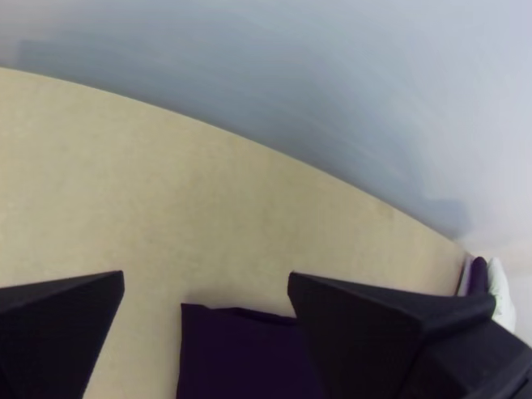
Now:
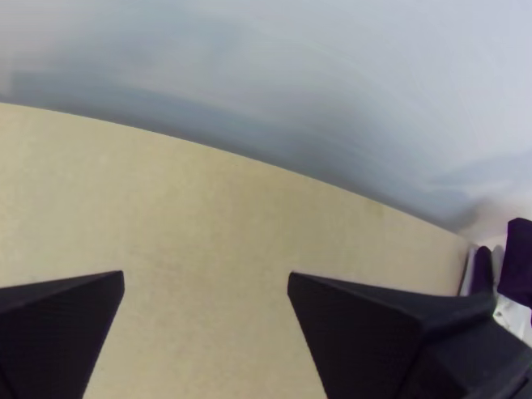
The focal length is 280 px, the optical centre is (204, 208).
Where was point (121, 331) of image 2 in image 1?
[135, 325]
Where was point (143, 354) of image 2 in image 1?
[158, 351]
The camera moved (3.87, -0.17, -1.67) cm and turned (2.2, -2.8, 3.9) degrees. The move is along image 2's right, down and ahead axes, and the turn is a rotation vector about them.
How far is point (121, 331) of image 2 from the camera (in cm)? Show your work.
Match in image 1: (135, 325)
Lens distortion: too large to triangulate
Depth ≈ 25.0 cm
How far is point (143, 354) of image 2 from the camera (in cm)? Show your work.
Match in image 1: (158, 351)
Lens distortion: too large to triangulate
Depth ≈ 24.8 cm
